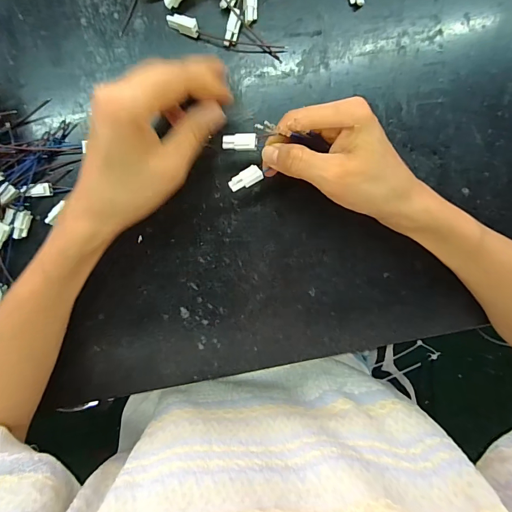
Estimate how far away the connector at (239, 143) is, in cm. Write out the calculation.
Edges: (222, 143), (257, 141)
Physical span ≈ 2.5 cm
Span in the image = √((257 − 222)² + (143 − 141)²) = 35 px
Focal length ≈ 360 px
Distance = focal length × physical span / span in the image = 360 × 2.5 / 35 = 25.7 cm
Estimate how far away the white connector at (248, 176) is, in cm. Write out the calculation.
Edges: (230, 189), (260, 170)
Physical span ≈ 2.6 cm
Span in the image = √((260 − 230)² + (189 − 170)²) = 36 px
Distance = focal length × physical span / span in the image = 360 × 2.6 / 36 = 26.0 cm
